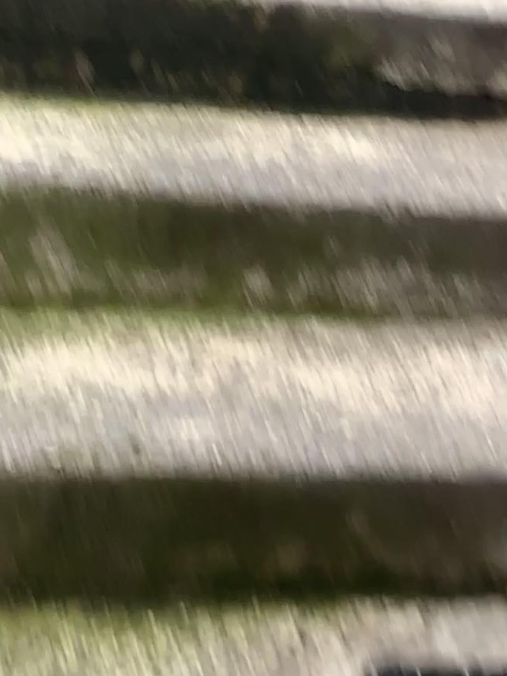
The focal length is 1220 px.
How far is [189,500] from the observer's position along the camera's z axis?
115 centimetres

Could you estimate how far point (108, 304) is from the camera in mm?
1358

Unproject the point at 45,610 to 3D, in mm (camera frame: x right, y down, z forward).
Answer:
(-186, 243, 1149)

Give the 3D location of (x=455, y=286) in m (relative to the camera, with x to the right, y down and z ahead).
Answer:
(0.23, -0.06, 1.41)

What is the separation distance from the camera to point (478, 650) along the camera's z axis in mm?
1160

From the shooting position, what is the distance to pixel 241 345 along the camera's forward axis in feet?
4.34

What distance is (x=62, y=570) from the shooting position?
1.15 metres

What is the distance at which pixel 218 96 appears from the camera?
5.20ft

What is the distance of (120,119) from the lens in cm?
147

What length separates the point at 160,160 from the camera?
1.38m

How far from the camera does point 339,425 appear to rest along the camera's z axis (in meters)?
1.21

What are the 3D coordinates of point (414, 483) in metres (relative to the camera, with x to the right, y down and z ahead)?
(0.15, 0.14, 1.17)
